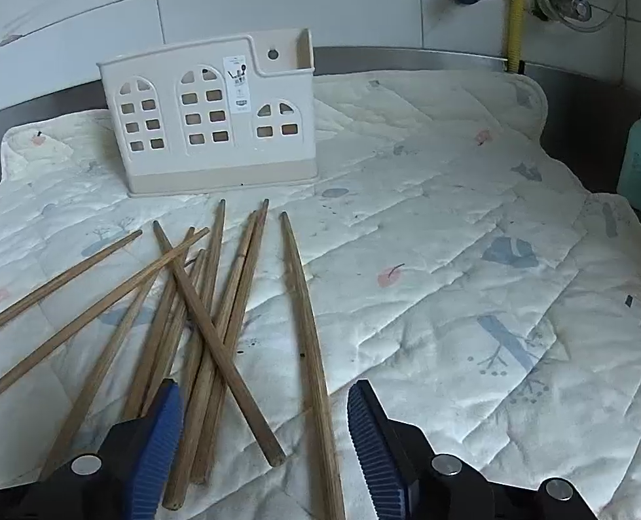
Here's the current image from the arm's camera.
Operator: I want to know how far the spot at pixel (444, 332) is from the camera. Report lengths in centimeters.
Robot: Maybe 20.5 cm.
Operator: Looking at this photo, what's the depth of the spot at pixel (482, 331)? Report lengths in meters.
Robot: Depth: 0.204 m.
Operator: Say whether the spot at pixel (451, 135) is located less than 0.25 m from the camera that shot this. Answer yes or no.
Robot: no
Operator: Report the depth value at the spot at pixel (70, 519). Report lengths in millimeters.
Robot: Estimated at 49 mm.
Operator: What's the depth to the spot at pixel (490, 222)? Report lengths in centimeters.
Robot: Close to 30.1 cm.
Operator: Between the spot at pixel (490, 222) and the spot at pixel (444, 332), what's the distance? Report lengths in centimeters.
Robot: Close to 13.7 cm.
